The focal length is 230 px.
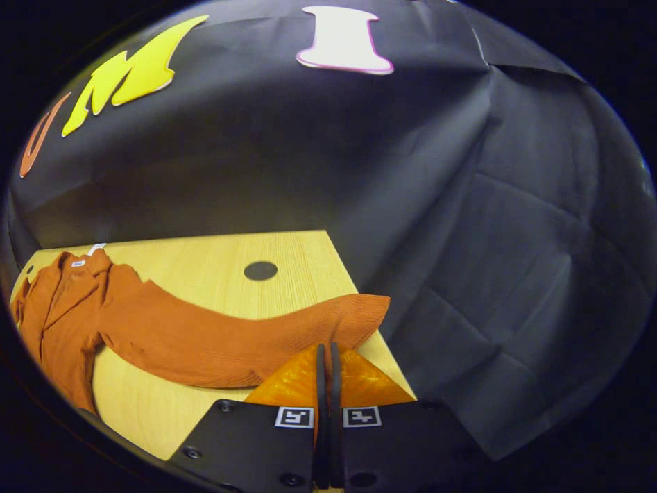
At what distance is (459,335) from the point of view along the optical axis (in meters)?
0.426

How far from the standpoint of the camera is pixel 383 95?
316mm

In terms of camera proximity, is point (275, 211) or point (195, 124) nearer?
point (195, 124)

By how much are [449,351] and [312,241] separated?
0.455m

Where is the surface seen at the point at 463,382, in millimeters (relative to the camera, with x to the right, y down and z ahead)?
(340, 383, 379)

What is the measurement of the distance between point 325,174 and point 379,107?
18.8 centimetres

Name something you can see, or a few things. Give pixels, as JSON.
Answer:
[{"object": "cuff", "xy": [356, 316]}]

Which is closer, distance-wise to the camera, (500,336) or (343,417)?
(343,417)

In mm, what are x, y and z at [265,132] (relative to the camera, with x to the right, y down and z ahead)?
(-108, -223, 327)

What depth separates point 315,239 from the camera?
467mm

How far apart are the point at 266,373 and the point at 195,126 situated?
0.420 metres

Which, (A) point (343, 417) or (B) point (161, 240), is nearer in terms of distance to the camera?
(A) point (343, 417)

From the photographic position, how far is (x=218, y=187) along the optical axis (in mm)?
374

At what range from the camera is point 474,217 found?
424 millimetres

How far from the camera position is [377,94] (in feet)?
1.027

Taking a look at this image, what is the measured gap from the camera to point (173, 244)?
400 millimetres

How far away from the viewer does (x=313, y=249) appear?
0.430 m

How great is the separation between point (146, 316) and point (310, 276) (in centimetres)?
26.5
